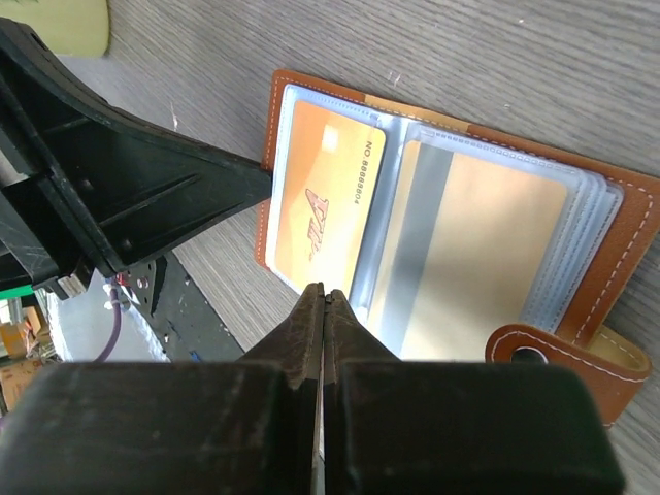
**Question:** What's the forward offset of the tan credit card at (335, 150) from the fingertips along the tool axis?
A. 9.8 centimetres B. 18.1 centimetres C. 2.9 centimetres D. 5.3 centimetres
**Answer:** D

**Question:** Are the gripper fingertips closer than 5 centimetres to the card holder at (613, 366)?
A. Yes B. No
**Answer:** B

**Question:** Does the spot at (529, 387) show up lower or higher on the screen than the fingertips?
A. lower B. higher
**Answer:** A

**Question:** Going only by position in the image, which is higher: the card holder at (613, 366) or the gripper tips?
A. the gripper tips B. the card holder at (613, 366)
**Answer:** A

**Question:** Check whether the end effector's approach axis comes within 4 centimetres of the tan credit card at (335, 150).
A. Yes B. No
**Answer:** A

